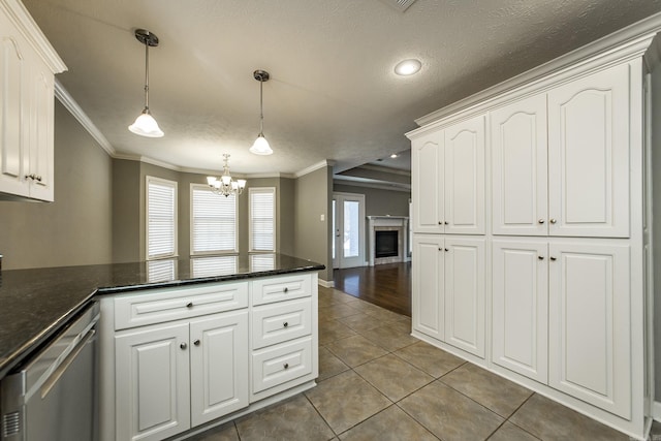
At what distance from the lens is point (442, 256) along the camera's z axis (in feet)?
7.70

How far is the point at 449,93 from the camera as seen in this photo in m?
2.32

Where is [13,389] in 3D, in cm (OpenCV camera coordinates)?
(-86, 46, 66)

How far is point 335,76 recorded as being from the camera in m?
2.04

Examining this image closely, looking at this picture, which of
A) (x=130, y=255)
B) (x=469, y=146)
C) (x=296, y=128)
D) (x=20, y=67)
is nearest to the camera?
(x=20, y=67)

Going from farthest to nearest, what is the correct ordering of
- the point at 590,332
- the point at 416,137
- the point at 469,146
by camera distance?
the point at 416,137
the point at 469,146
the point at 590,332

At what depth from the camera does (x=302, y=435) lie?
4.66 ft

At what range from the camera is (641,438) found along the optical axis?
53.6 inches

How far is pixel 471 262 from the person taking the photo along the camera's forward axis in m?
2.12

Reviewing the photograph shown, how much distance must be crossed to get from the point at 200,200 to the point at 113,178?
1669mm

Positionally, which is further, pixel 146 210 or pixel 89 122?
pixel 146 210

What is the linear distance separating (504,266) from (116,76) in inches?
140

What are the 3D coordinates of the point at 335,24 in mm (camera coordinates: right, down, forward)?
(29, -1222, 1510)

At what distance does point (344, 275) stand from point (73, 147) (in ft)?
16.5

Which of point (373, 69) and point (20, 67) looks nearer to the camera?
point (20, 67)

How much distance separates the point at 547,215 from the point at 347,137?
248cm

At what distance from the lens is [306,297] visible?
179cm

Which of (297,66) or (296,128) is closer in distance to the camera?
(297,66)

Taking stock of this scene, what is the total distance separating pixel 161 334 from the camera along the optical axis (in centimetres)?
131

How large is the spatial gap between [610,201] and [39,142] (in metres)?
3.36

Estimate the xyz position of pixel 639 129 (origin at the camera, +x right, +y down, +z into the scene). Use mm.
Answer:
(1739, -511, 1362)

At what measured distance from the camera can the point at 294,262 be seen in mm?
1971

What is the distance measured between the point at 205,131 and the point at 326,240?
271cm
